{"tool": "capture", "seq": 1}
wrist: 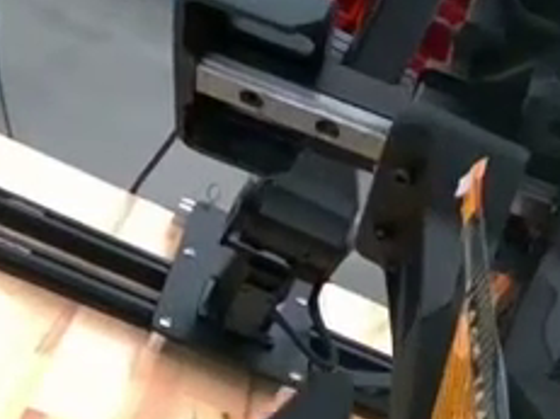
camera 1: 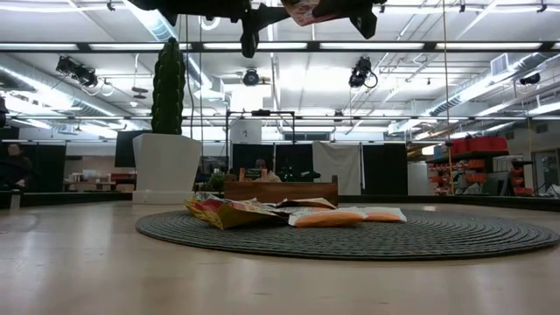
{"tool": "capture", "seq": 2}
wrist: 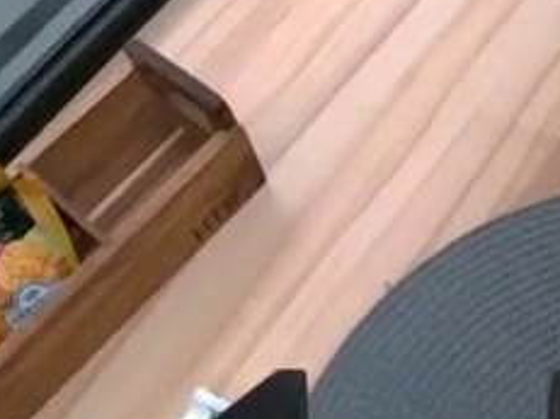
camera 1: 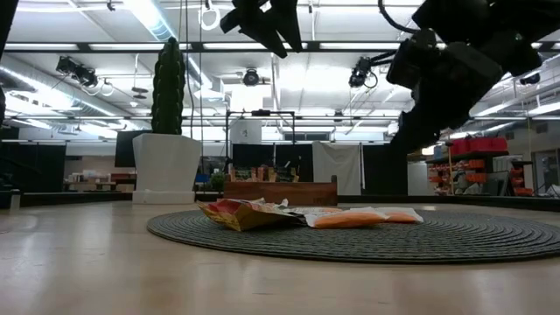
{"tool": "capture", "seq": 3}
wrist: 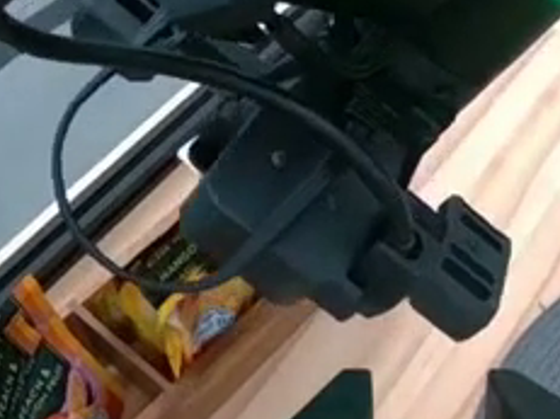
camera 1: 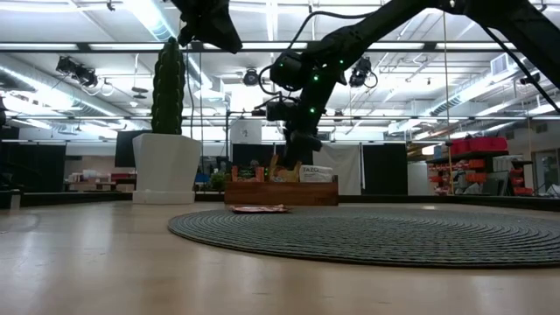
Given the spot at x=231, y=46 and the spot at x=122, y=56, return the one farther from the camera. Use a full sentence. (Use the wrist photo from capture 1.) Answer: When the spot at x=231, y=46 and the spot at x=122, y=56 are compared by camera distance, the farther is the spot at x=122, y=56.
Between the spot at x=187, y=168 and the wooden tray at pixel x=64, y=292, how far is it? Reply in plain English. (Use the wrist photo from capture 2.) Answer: Straight-line distance, the wooden tray at pixel x=64, y=292 to the spot at x=187, y=168: 7.7 centimetres.
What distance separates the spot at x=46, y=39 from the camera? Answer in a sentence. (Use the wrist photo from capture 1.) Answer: The distance between the camera and the spot at x=46, y=39 comes out to 307.7 centimetres.
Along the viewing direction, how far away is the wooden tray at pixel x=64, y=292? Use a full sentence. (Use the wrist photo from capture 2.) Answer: Along the camera's viewing axis, the wooden tray at pixel x=64, y=292 is 34.8 centimetres out.
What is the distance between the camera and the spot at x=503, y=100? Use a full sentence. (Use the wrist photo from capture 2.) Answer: By my estimate, the spot at x=503, y=100 is 40.5 centimetres from the camera.
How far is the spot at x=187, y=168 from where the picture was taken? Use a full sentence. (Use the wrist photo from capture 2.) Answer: The distance from the camera to the spot at x=187, y=168 is 36.6 centimetres.
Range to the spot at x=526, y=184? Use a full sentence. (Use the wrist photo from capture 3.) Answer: Relative to the camera, the spot at x=526, y=184 sits at a depth of 47.8 centimetres.
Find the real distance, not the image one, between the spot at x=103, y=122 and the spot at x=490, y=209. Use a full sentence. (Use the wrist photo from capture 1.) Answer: Measured in 3D, the distance from the spot at x=103, y=122 to the spot at x=490, y=209 is 264.1 centimetres.
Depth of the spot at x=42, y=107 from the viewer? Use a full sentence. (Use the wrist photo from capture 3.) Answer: Relative to the camera, the spot at x=42, y=107 sits at a depth of 166.1 centimetres.
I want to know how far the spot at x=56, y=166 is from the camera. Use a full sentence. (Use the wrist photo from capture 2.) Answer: By my estimate, the spot at x=56, y=166 is 39.7 centimetres from the camera.
